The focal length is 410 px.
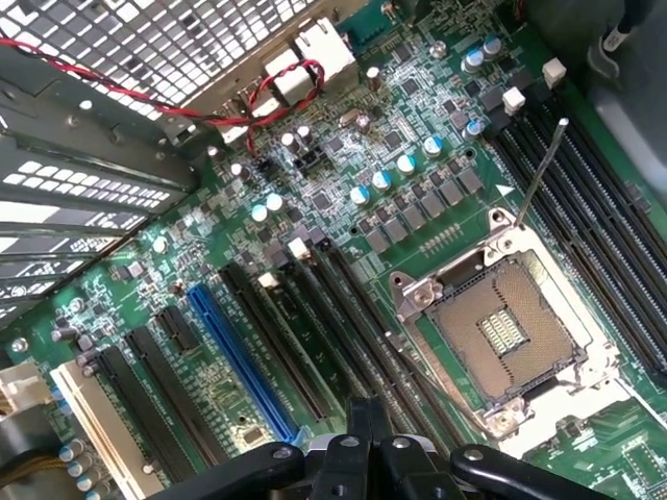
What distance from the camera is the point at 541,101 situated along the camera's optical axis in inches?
6.84

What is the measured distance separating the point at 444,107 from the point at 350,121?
0.05 metres

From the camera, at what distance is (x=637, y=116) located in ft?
0.57

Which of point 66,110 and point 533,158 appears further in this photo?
point 533,158

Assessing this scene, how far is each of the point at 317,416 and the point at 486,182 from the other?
0.456 ft

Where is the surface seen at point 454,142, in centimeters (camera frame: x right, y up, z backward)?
(5.9, 5.4, -19.8)

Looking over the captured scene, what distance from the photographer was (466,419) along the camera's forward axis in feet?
0.65

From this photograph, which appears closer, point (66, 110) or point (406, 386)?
point (66, 110)

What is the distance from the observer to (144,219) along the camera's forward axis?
212 millimetres

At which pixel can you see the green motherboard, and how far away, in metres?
(344,198), 0.205 metres

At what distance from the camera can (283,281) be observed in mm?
202

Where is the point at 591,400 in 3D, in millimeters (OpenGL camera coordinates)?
(116, -65, -182)

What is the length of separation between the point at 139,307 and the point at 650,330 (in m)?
0.25

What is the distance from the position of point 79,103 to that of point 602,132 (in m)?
0.22

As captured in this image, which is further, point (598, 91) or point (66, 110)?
point (598, 91)

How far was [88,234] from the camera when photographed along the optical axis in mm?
190

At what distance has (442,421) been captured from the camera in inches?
7.81

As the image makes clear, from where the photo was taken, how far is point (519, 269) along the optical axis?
0.19 m
